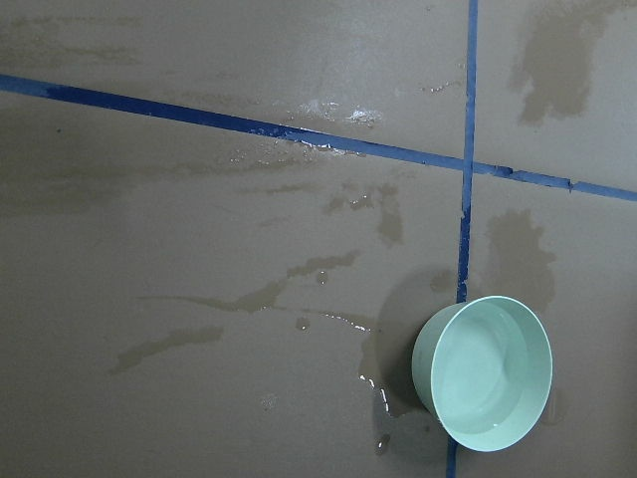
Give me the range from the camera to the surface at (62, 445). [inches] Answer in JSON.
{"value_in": 11.3}

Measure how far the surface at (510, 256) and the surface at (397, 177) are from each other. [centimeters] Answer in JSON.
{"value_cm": 13.6}

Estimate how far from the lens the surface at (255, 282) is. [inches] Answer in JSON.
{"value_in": 13.2}

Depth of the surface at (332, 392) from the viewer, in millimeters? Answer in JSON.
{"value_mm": 356}

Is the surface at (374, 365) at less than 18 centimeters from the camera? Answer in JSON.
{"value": false}

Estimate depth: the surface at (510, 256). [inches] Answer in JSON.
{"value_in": 16.7}

